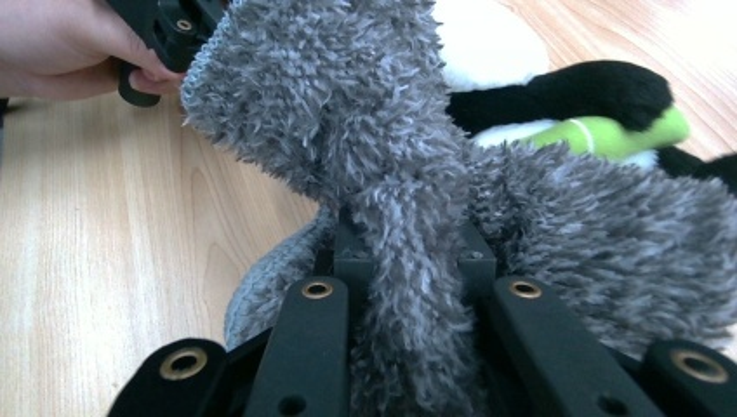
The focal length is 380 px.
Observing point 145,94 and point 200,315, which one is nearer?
point 200,315

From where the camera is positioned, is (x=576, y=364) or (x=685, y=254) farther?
(x=685, y=254)

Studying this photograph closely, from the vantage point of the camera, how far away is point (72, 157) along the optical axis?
262 millimetres

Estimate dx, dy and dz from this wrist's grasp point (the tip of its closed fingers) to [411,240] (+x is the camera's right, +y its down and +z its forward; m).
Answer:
(0.000, 0.000, -0.033)

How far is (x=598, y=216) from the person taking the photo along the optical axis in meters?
0.091

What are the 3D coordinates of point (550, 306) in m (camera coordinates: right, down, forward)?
(0.033, 0.018, 0.067)

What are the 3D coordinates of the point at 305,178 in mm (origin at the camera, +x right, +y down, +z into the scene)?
(-16, -8, 97)

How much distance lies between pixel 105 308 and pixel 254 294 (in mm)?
170

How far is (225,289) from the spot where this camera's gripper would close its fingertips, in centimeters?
14.1

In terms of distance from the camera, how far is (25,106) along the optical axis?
0.287m

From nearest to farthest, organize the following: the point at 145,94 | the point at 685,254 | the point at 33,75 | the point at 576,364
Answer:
the point at 576,364 → the point at 685,254 → the point at 33,75 → the point at 145,94

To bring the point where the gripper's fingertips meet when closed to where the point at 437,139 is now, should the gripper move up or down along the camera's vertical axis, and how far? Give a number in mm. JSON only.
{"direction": "up", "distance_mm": 22}

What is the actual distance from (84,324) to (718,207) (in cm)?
27.3

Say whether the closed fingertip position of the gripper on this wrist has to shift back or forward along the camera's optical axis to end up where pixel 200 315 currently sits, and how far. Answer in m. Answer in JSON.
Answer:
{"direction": "forward", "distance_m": 0.095}

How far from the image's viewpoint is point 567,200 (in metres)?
0.094

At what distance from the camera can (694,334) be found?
7.9 cm

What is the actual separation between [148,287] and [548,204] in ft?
0.705

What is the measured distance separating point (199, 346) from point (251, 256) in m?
0.168

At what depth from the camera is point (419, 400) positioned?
0.231 ft

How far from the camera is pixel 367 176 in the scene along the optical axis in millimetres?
87

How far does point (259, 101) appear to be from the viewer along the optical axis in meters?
0.092

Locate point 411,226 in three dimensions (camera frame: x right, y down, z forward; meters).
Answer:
(0.009, 0.004, 0.080)

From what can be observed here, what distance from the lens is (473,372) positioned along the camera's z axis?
73 millimetres

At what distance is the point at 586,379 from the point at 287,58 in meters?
0.086

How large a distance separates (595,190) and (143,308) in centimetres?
22.5

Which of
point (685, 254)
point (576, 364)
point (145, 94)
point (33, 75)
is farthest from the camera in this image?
point (145, 94)
